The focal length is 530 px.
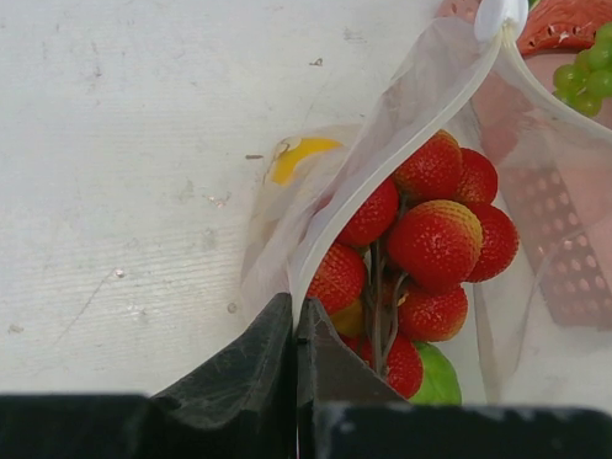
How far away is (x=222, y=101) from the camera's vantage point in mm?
395

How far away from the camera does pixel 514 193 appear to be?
0.385m

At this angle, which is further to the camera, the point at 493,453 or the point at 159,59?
the point at 159,59

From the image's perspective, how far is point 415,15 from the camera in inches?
17.33

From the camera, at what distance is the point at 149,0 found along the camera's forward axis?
0.401 metres

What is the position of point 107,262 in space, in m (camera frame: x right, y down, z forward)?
(-0.132, 0.022, 0.357)

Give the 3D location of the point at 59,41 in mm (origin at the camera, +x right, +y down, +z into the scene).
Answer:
(-174, -133, 383)

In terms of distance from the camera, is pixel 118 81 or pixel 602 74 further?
pixel 118 81

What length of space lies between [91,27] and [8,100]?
0.078 metres

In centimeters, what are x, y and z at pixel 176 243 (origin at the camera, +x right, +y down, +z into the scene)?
(-8.8, 0.9, 36.7)

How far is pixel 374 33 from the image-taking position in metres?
0.429

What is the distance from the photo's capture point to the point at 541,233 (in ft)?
1.224

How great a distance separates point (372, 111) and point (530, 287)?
18.0cm

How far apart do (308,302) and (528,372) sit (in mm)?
310

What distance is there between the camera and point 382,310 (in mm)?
232

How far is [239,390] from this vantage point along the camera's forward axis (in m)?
0.080

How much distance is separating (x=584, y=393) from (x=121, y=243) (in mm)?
347

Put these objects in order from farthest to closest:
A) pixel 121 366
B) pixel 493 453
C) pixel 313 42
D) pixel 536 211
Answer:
1. pixel 313 42
2. pixel 536 211
3. pixel 121 366
4. pixel 493 453

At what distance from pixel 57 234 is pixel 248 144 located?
0.143 metres

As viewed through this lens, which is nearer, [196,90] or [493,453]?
[493,453]

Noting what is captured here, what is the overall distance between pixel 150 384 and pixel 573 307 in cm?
29.5

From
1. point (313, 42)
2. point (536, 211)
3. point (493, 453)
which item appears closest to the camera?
point (493, 453)

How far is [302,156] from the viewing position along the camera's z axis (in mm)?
358
